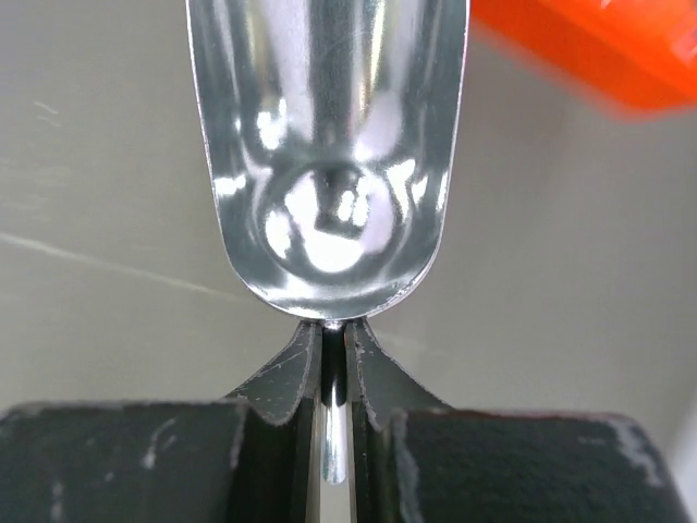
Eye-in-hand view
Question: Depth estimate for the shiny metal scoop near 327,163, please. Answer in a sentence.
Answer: Seen from the camera, the shiny metal scoop near 327,163 lies at a depth of 111 millimeters.

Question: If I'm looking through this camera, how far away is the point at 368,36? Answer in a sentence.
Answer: Relative to the camera, the point at 368,36 sits at a depth of 101 millimeters.

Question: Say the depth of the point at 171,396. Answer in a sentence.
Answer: The range from the camera to the point at 171,396 is 222 millimeters.

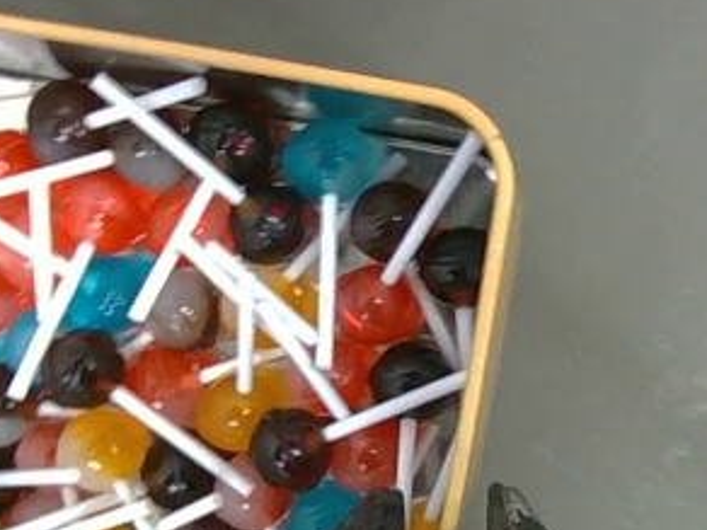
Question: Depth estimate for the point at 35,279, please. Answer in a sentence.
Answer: Seen from the camera, the point at 35,279 lies at a depth of 156 millimeters.

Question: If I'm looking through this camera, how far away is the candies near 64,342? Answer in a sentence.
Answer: Relative to the camera, the candies near 64,342 sit at a depth of 153 millimeters.

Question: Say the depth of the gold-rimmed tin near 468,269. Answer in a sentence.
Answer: The range from the camera to the gold-rimmed tin near 468,269 is 143 millimeters.

